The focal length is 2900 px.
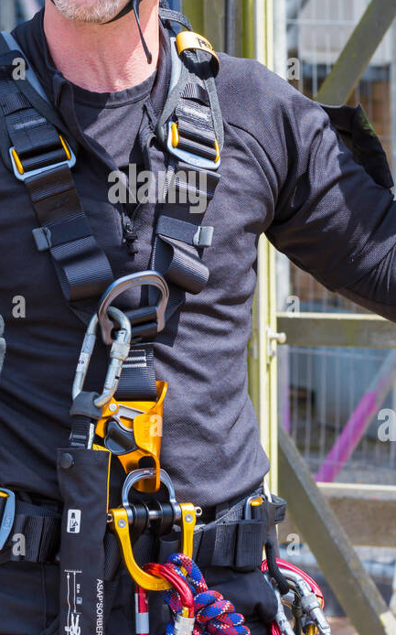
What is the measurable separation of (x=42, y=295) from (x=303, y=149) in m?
0.72

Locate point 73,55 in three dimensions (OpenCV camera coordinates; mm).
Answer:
(-214, -451, 4986)

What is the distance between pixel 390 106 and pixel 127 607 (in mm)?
12618

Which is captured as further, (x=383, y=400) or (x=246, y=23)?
(x=383, y=400)

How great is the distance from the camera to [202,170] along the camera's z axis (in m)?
4.84

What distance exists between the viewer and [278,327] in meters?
10.4

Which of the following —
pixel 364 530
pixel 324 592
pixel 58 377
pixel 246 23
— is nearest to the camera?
pixel 58 377

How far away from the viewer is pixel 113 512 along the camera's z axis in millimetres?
4603

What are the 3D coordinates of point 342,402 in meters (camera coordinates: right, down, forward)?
(0.82, 0.48, 16.52)

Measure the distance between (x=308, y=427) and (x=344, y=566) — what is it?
6864 millimetres

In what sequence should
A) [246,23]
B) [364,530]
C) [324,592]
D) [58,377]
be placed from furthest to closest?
[324,592] > [364,530] > [246,23] > [58,377]

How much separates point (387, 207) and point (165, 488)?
81cm

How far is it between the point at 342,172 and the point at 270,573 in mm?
738

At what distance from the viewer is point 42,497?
4656mm

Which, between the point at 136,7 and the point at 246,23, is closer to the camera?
the point at 136,7

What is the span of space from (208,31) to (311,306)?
10.4 m

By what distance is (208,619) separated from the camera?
15.5 ft

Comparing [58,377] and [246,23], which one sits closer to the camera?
[58,377]

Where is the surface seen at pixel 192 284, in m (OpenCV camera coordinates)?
(-0.01, -0.05, 4.74)

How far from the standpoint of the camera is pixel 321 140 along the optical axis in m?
5.25

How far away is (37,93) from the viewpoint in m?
4.80

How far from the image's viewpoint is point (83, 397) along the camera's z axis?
15.0ft

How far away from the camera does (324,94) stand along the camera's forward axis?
397 inches
